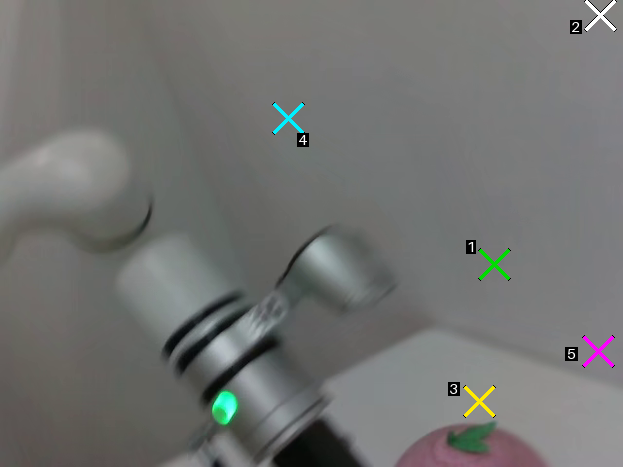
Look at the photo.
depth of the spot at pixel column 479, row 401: 0.647 metres
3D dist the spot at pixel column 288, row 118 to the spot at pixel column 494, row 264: 0.370 metres
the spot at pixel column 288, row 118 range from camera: 0.843 metres
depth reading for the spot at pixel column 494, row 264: 0.630 metres
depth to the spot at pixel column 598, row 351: 0.567 metres
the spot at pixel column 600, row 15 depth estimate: 0.420 metres
